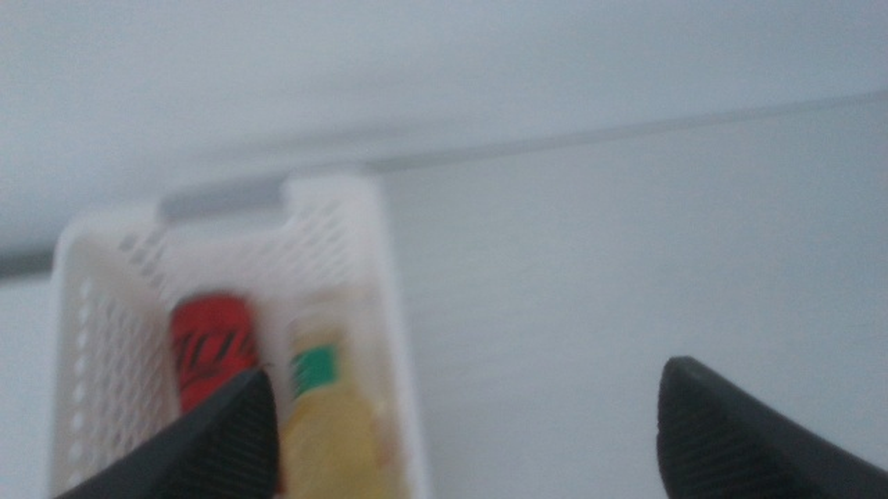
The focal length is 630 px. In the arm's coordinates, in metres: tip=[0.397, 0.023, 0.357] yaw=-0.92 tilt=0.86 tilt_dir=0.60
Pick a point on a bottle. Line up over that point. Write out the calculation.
Bottle: pixel (335, 470)
Going straight down, the gripper lands: below the image
Offset right in the image ~ -0.063 m
Offset up in the image ~ 0.030 m
Image right, in the arm's axes = (cos(yaw), sin(yaw)) = (cos(-0.92), sin(-0.92)) = (0.606, -0.796)
Image up, in the arm's axes = (-sin(yaw), cos(yaw)) = (0.796, 0.606)
Move = offset right * image right + offset up * image up = -0.063 * (0.606, -0.796) + 0.030 * (0.796, 0.606) = (-0.014, 0.068) m
Goal = tip + move = (0.397, 0.023) + (-0.014, 0.068) = (0.383, 0.091) m
Length of the move = sqrt((-0.014)**2 + 0.068**2) = 0.069 m
Already lined up (within 0.02 m)? 0.069 >= 0.02, so no
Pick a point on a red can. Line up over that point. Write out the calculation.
Red can: pixel (211, 320)
Going straight down, the gripper lands: below the image
Offset right in the image ~ -0.154 m
Offset up in the image ~ 0.135 m
Image right, in the arm's axes = (cos(yaw), sin(yaw)) = (cos(-0.92), sin(-0.92)) = (0.606, -0.796)
Image up, in the arm's axes = (-sin(yaw), cos(yaw)) = (0.796, 0.606)
Move = offset right * image right + offset up * image up = -0.154 * (0.606, -0.796) + 0.135 * (0.796, 0.606) = (0.014, 0.204) m
Goal = tip + move = (0.397, 0.023) + (0.014, 0.204) = (0.411, 0.227) m
Length of the move = sqrt(0.014**2 + 0.204**2) = 0.204 m
Already lined up (within 0.02 m)? 0.204 >= 0.02, so no
